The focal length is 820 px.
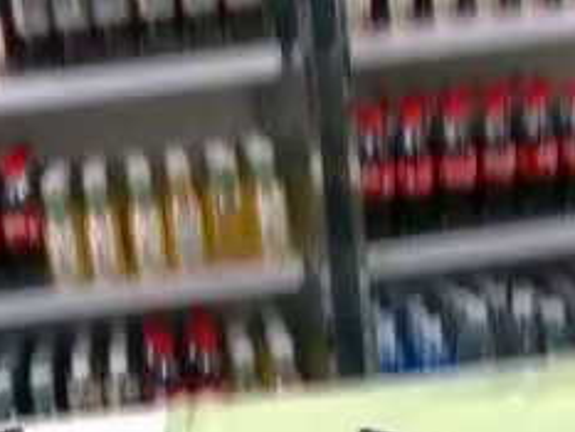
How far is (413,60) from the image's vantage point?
142.0cm

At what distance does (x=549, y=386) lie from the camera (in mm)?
576

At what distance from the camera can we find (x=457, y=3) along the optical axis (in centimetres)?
131.8

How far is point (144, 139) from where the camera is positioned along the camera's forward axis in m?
1.364

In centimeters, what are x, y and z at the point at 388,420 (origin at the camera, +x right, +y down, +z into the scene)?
(6.4, 13.4, 54.5)

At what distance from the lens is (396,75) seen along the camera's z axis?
1.418 m

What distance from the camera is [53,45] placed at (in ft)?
4.046

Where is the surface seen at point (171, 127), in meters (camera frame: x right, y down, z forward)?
(-0.198, -0.149, 1.370)

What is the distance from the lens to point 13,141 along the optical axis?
51.76 inches

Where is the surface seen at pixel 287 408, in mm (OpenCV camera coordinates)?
(-1, 133, 566)

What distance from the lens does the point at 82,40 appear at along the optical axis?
1.238 metres

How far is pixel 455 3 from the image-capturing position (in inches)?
51.62
